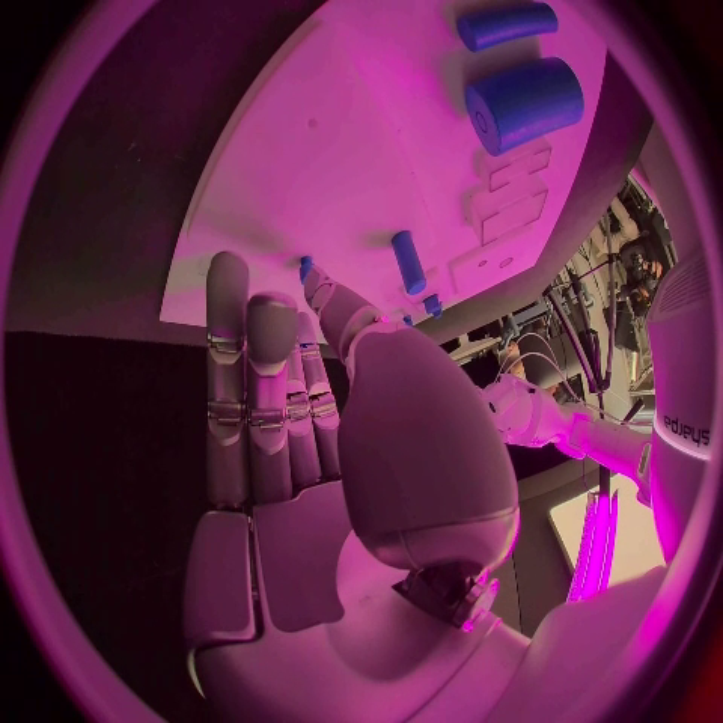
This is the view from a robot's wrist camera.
Give me the depth of the small peg at [408, 258]. Report lengths in millimetres. Just the number. (Use 'null' if it's out of view.)

134

